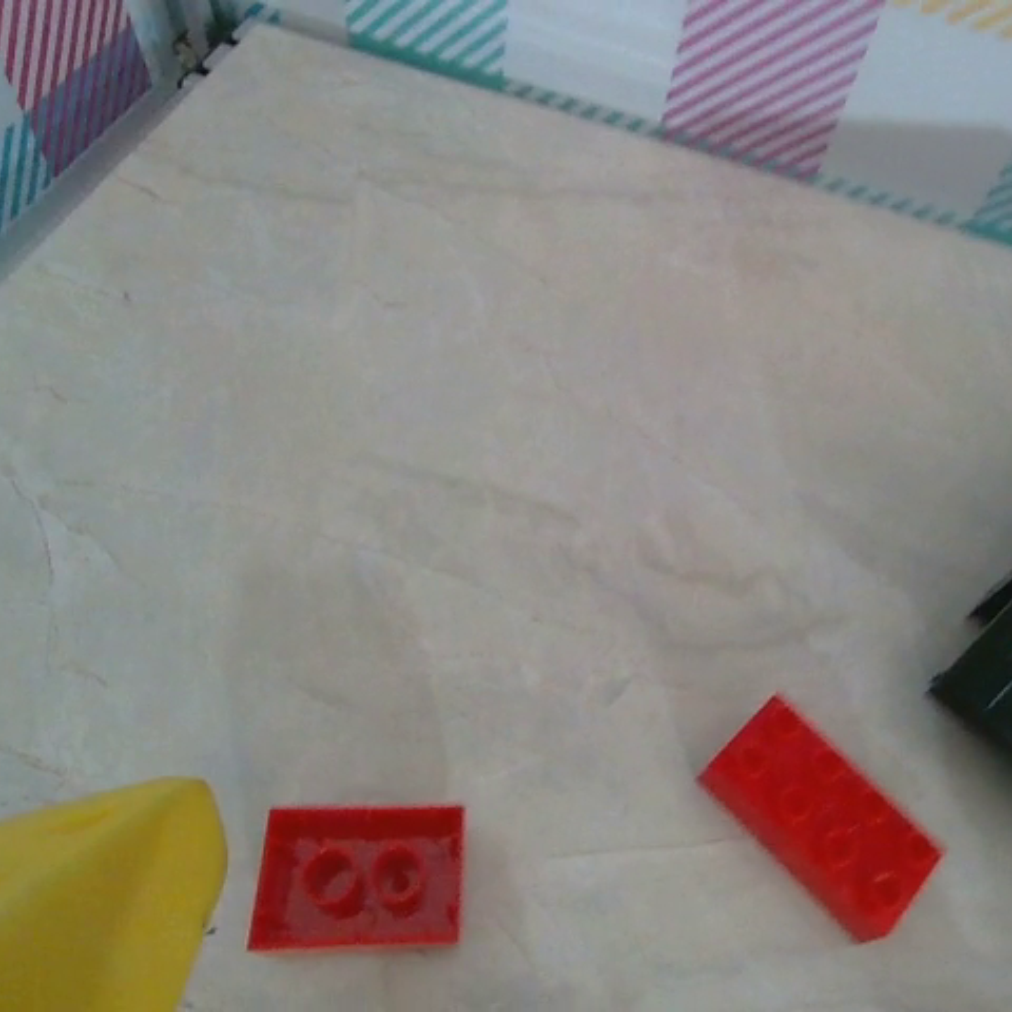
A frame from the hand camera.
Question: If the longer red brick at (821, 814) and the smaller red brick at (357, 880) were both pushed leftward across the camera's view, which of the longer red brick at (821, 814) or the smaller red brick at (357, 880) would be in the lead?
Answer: The smaller red brick.

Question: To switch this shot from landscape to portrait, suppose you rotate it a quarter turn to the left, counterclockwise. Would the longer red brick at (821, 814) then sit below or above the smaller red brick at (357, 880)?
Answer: Above.

